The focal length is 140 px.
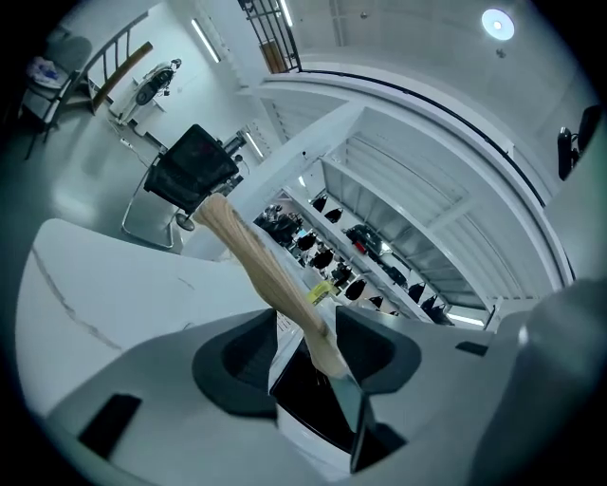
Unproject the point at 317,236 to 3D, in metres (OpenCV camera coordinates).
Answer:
(0.135, -0.052, 1.648)

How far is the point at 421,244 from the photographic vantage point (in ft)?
3.09

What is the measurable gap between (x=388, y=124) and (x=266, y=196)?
1.43 metres

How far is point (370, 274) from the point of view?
4.071 ft

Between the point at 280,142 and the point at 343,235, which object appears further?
the point at 280,142

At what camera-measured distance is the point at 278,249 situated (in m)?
1.23

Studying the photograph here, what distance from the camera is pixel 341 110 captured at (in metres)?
1.15

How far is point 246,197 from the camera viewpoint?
1056 mm

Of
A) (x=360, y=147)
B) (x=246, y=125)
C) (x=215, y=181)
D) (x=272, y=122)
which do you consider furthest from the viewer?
(x=246, y=125)

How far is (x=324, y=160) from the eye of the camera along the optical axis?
1139 millimetres

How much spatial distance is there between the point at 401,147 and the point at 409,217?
4.154 feet

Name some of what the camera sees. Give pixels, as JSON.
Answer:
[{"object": "handle", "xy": [257, 261]}]

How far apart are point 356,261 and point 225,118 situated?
4.49m

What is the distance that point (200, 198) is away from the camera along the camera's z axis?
106.2cm

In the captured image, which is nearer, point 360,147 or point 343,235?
point 343,235

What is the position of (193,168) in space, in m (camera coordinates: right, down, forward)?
(-0.832, -0.539, 0.831)

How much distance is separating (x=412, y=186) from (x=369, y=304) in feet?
6.00

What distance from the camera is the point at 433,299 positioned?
115.3cm
